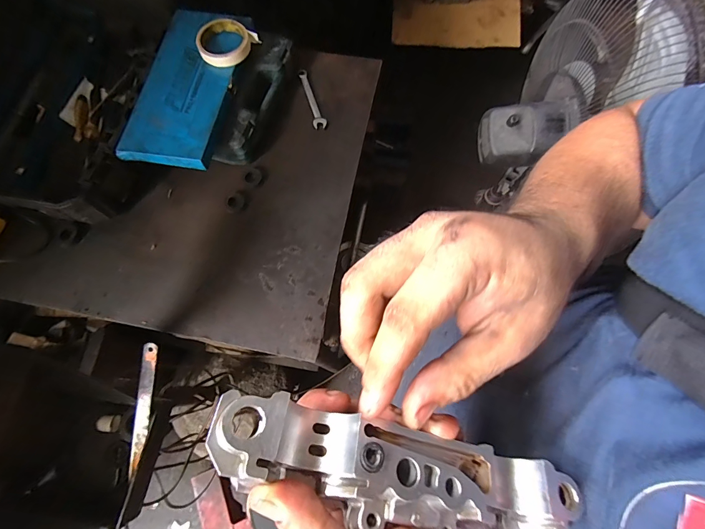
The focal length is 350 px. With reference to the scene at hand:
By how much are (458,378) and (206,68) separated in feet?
2.29

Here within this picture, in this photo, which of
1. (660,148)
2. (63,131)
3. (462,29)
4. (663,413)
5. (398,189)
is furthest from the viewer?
(462,29)

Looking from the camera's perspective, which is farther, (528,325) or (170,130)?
(170,130)

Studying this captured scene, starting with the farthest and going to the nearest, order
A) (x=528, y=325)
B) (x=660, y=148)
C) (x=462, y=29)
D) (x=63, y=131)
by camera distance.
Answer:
(x=462, y=29) > (x=63, y=131) > (x=660, y=148) > (x=528, y=325)

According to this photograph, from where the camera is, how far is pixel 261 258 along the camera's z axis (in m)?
0.61

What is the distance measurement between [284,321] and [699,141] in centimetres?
51.1

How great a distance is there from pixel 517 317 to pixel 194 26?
0.79 metres

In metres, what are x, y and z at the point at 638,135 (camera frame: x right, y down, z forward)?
(0.216, -0.097, 0.266)

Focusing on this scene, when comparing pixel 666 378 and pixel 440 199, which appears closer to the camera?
pixel 666 378

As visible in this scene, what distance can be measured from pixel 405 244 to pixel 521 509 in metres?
0.16

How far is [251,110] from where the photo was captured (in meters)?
0.67

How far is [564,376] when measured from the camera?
0.23 metres

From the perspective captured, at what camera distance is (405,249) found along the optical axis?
0.16m

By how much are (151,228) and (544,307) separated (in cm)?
65.5

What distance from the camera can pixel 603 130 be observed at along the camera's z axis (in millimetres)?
271

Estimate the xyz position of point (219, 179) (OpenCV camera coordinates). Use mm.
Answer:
(-246, -156, 650)

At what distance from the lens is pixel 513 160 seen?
669mm

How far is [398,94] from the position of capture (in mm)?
1510

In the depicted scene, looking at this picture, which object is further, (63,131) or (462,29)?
(462,29)

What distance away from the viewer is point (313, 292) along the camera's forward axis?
22.97 inches

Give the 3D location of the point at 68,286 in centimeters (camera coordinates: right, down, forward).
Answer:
(-48.3, 3.7, 60.1)

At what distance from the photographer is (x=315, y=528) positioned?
14.1cm

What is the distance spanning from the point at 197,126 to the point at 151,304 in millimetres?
310
